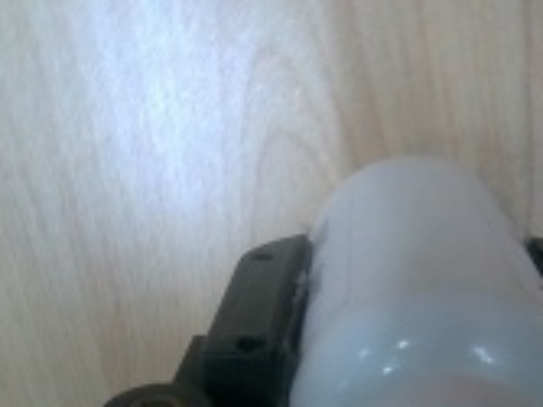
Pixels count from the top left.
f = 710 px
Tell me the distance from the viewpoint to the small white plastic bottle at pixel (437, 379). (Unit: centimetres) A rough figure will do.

7 cm, roughly.

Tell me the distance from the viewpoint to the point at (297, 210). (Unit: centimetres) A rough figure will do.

14 cm, roughly.

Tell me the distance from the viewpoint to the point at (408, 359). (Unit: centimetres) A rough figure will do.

7 cm, roughly.

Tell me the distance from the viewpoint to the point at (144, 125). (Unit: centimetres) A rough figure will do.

14 cm, roughly.

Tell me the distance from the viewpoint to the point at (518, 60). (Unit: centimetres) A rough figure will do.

12 cm, roughly.

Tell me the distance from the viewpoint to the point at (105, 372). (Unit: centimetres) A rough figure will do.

15 cm, roughly.

